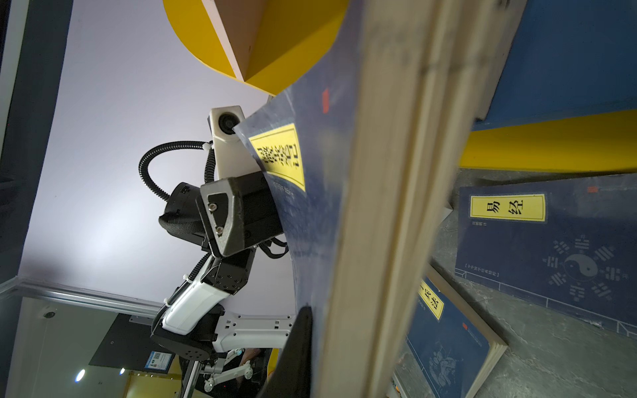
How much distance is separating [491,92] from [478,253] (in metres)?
0.214

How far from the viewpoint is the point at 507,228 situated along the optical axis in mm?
293

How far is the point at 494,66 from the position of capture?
0.208 metres

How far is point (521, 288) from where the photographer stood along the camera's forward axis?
0.263m

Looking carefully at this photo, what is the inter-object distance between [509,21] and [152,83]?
0.796 meters

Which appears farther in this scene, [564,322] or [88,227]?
[88,227]

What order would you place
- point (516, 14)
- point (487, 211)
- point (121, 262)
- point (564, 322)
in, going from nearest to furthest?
point (516, 14) < point (564, 322) < point (487, 211) < point (121, 262)

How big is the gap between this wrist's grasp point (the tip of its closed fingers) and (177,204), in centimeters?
25.3

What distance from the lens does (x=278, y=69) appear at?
14.06 inches

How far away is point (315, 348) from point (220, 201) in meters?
0.165

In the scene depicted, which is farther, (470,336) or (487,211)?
(487,211)

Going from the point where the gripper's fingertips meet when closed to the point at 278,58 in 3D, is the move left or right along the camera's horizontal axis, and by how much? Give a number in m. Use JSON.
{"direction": "left", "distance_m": 0.069}

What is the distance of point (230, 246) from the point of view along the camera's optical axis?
19.4 centimetres

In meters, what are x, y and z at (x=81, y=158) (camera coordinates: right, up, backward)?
(-0.683, 0.089, -0.633)

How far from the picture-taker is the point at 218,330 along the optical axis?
45.7 cm

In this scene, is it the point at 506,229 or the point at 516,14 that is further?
the point at 506,229

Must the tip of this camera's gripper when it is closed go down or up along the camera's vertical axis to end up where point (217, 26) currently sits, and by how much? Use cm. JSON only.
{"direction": "up", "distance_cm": 19.4}

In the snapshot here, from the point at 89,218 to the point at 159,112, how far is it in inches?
14.20

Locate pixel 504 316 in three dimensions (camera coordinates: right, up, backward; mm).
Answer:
(227, -146, -279)

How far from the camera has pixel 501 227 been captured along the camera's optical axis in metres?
0.299

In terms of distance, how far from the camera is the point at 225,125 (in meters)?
0.235

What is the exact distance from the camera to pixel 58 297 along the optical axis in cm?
65.5

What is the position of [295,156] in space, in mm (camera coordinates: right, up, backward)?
(-13, 16, -107)

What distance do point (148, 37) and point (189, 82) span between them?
14.0 cm

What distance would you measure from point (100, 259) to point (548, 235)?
103.8 cm

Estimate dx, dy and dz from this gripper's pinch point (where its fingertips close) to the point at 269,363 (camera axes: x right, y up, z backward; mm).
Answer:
(-261, -748, -1020)

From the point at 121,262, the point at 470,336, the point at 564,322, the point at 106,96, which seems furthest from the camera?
the point at 121,262
